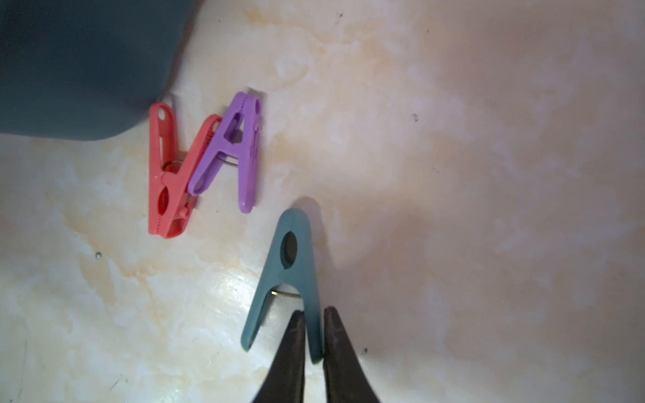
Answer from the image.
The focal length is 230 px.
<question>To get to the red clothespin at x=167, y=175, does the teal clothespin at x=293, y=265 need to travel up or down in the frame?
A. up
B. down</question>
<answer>A</answer>
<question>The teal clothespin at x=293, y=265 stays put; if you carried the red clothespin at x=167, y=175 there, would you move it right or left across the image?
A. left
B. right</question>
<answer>B</answer>
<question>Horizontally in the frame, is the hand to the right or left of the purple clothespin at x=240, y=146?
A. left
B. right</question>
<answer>B</answer>
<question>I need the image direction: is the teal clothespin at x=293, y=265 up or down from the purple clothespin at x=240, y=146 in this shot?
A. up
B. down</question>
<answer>B</answer>
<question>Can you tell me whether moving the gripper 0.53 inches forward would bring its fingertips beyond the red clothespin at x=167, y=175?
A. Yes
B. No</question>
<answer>B</answer>
